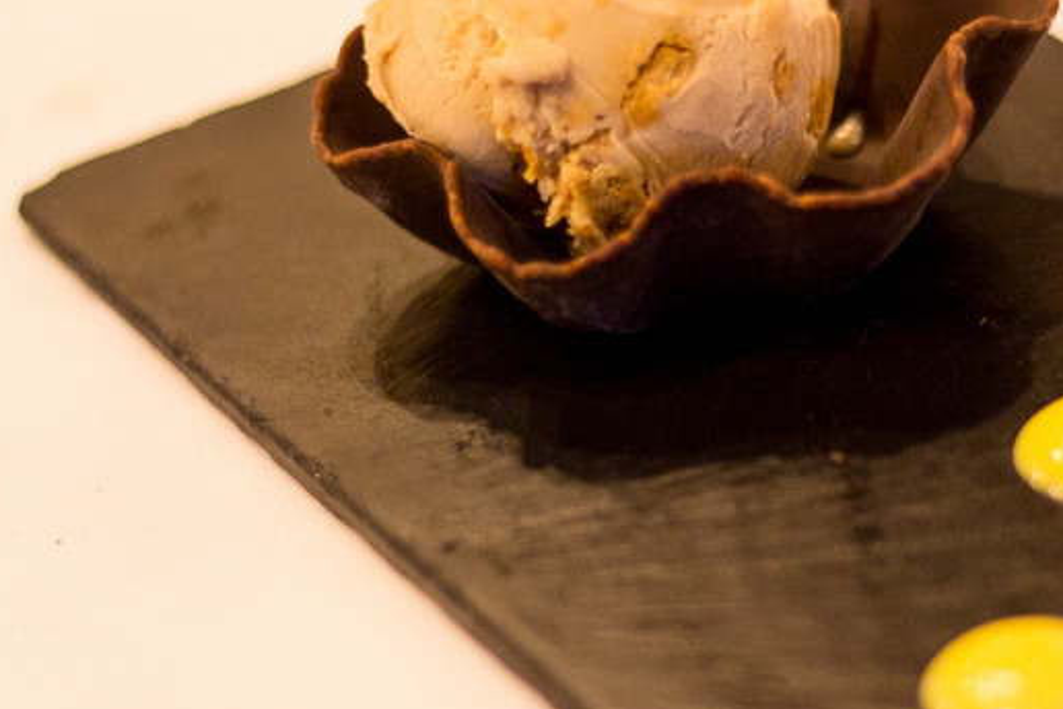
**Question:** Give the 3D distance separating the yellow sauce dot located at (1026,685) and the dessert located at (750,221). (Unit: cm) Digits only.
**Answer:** 6.1

